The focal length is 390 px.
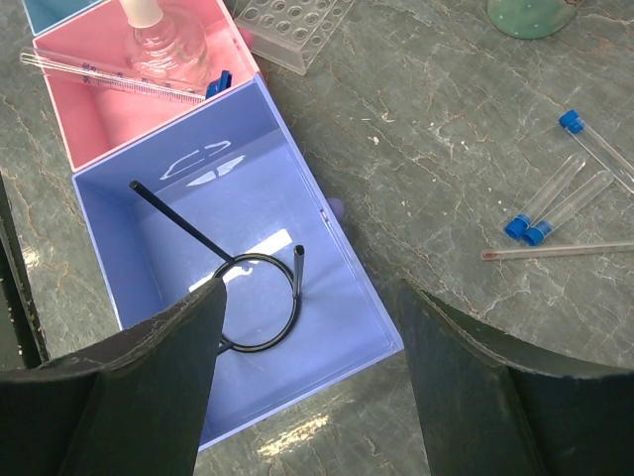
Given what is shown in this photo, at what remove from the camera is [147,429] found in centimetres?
8.2

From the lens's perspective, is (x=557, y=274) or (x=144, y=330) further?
(x=557, y=274)

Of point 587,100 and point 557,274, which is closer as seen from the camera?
point 557,274

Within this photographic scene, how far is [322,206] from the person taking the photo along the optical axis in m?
0.259

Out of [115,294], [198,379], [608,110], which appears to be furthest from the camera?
[608,110]

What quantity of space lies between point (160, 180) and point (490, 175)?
0.946 feet

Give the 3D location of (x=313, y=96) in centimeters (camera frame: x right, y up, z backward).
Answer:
(-0.2, 13.5, -36.8)

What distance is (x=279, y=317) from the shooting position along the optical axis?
1.034 ft

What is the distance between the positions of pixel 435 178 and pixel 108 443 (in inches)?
12.16

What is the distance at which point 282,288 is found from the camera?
32.2 cm

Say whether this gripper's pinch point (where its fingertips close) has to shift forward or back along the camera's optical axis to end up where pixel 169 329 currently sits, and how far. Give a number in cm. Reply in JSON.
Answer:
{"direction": "back", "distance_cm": 5.1}

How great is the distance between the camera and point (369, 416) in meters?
0.291

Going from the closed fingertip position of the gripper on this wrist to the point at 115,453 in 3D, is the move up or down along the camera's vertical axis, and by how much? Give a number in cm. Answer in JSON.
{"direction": "down", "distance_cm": 1.8}

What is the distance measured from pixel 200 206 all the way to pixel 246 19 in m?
0.182

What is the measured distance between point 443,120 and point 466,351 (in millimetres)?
298

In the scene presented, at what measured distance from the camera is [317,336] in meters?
0.307

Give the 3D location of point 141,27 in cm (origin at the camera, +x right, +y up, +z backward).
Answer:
(-14.4, 17.5, -31.8)

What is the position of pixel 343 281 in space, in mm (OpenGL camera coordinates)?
(23, -34, -316)

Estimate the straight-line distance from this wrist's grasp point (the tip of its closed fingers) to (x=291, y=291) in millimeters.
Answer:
173

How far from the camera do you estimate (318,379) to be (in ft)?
0.979

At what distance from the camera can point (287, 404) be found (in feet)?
0.768

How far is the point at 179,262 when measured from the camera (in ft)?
1.121

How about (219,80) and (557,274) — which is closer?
(557,274)

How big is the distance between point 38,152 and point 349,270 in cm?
35.1

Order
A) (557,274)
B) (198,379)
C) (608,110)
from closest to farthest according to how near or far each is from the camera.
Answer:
(198,379) → (557,274) → (608,110)

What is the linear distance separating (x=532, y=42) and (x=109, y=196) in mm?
399

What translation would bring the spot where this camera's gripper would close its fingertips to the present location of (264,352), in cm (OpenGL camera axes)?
(-3.8, -7.0, -16.1)
